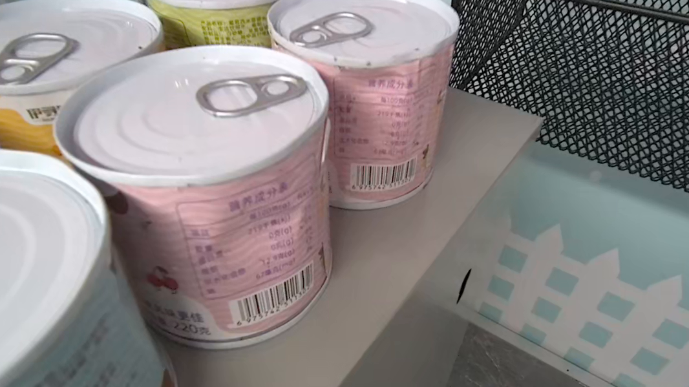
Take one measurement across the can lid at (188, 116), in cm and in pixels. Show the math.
Physical size ≈ 7.4 cm
Opposite edges: (55, 125), (327, 108)
Size in pixels = √((327 - 55)² + (125 - 108)²) = 273 px
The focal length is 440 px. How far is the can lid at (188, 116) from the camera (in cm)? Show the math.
Depth = focal length × physical size / size in pixels = 440 × 7.4 / 273 = 11.9 cm
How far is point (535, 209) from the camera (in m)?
0.49
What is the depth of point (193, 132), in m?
0.12
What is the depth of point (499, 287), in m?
0.58
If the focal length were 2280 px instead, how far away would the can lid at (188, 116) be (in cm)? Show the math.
Depth = focal length × physical size / size in pixels = 2280 × 7.4 / 273 = 61.8 cm
